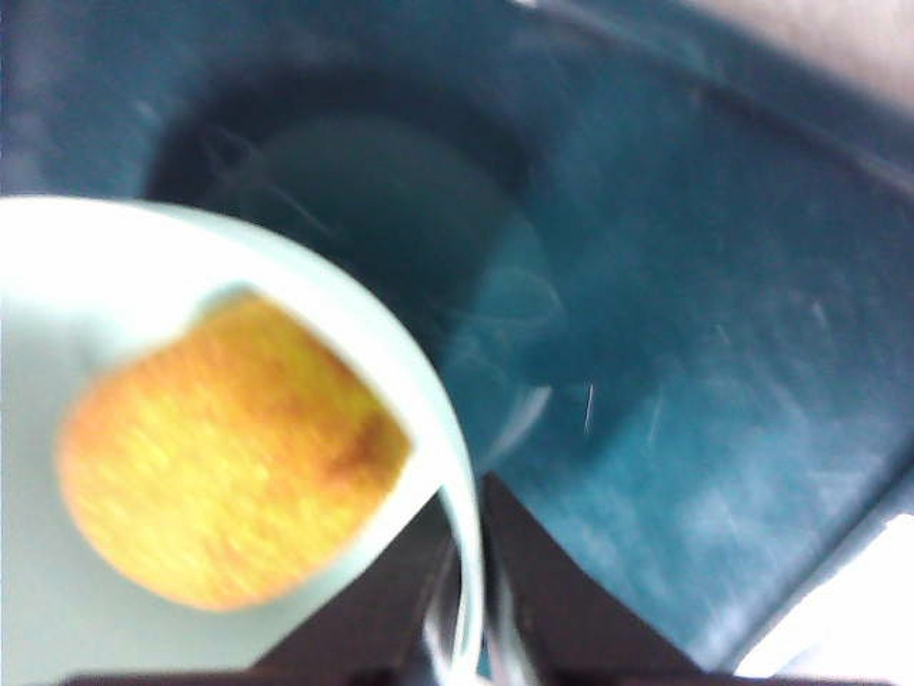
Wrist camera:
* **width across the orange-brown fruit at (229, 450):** 59 mm
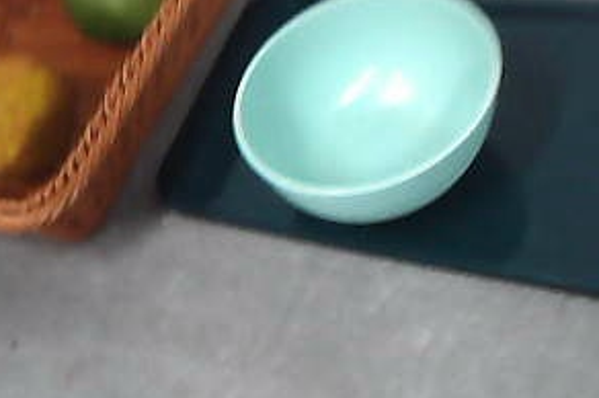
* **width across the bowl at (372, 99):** 122 mm
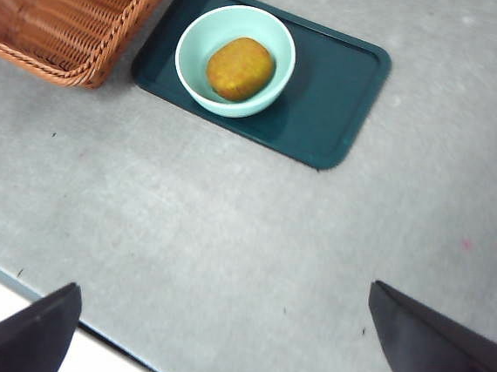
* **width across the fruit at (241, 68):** 69 mm
